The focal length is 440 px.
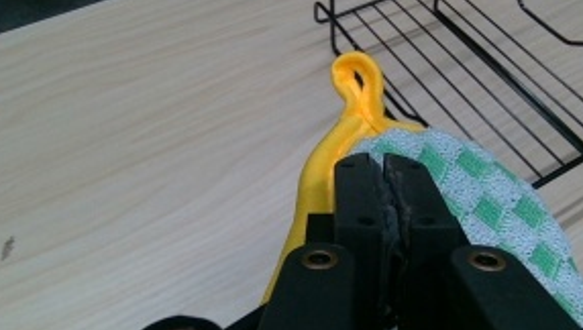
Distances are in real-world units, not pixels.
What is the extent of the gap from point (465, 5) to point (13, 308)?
1.354ft

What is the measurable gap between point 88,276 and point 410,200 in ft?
0.817

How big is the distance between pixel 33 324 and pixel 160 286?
72mm

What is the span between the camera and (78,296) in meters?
0.274

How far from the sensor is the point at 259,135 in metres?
0.327

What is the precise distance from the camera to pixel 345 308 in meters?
0.061

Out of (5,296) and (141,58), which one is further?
(141,58)

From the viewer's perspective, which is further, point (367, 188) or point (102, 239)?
point (102, 239)

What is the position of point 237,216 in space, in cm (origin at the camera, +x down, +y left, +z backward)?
(3.4, 3.4, -29.2)

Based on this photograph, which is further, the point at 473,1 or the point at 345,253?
the point at 473,1

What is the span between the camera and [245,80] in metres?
0.360

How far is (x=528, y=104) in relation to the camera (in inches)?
12.64

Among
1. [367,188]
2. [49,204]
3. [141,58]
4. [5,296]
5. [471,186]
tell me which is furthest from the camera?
[141,58]

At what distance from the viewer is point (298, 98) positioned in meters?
0.344

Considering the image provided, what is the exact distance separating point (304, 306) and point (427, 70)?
32.4 cm

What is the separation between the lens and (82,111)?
356 millimetres

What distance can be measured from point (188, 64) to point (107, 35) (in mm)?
86

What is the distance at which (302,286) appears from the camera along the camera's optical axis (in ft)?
0.218

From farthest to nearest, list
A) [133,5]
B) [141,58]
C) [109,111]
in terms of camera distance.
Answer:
[133,5] → [141,58] → [109,111]

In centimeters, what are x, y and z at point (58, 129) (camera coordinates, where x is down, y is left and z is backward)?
(-2.6, 17.2, -34.9)

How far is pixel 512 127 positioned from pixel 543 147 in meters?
0.026

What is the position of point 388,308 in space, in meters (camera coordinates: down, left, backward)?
(0.028, -0.019, -0.085)

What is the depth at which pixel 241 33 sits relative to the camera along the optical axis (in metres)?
0.392
